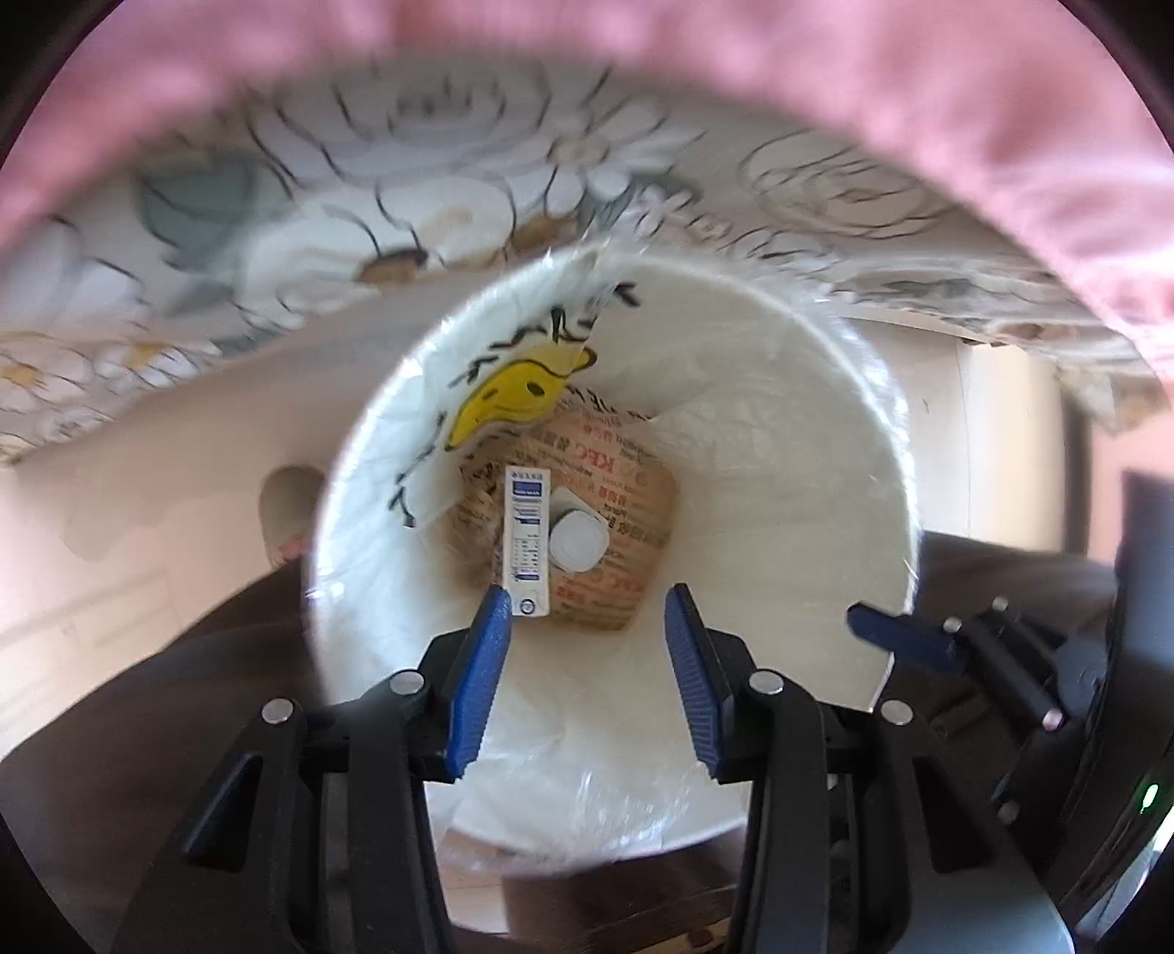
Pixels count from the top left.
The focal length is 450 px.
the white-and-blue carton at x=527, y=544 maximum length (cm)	12.1
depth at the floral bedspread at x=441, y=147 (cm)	7.5
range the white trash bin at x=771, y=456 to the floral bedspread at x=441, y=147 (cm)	21.6
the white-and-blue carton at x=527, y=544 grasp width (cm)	3.9
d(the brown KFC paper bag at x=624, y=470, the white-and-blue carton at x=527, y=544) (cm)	11.9
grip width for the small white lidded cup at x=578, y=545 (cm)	4.5
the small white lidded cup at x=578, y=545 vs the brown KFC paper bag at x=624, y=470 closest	small white lidded cup
